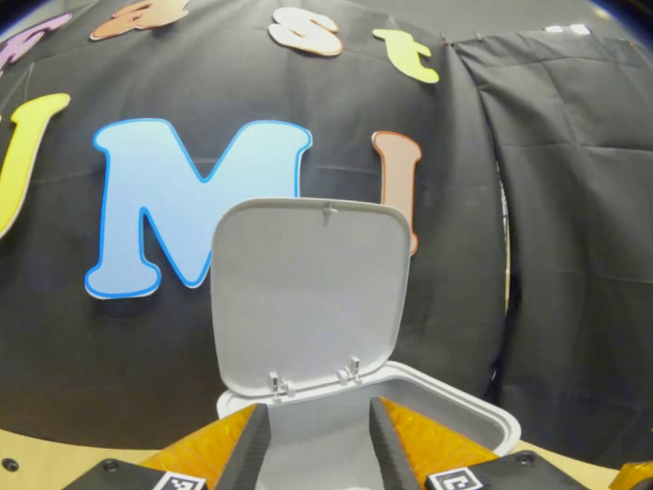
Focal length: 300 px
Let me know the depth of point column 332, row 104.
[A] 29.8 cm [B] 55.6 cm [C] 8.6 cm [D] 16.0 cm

[B] 55.6 cm

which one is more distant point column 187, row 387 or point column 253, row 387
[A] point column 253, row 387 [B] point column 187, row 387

[B] point column 187, row 387

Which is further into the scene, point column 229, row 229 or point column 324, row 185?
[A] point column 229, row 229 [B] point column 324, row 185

[B] point column 324, row 185

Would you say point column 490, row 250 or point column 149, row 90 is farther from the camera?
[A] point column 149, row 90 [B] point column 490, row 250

[B] point column 490, row 250

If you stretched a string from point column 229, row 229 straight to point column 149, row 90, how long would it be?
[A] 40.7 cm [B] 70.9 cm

[A] 40.7 cm

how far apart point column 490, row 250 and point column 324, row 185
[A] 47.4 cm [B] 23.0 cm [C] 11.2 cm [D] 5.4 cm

[A] 47.4 cm

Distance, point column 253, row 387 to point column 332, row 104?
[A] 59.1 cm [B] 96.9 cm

[A] 59.1 cm

